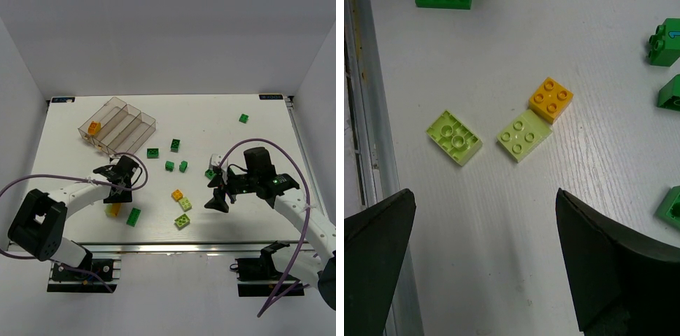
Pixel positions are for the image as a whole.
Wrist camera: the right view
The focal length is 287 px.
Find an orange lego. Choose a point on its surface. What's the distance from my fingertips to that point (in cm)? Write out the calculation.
Where the fingertips would meet: pixel (484, 197), depth ~ 14.9 cm
Orange lego: pixel (551, 99), depth ~ 27.8 cm
Forward = object depth - fingertip depth = 27.8 - 14.9 = 12.9 cm
Right of the fingertips ~ 5.9 cm
Down from the fingertips ~ -8.0 cm
Straight-line distance = sqrt(forward**2 + right**2 + down**2) = sqrt(12.9**2 + 5.9**2 + (-8.0)**2) = 16.3 cm
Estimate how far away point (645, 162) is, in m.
0.28
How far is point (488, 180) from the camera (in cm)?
29.1
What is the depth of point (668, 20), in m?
0.27
